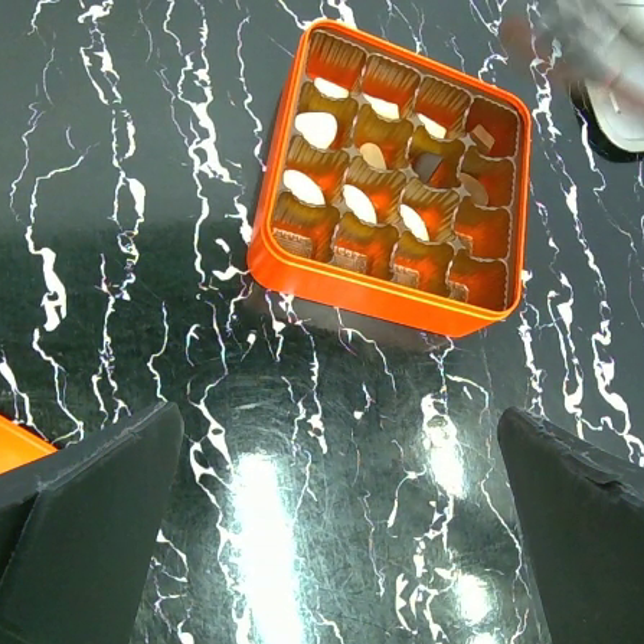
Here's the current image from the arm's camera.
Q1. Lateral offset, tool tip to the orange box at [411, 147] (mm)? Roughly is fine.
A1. 48 to the right

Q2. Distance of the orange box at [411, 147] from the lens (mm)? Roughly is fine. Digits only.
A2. 426

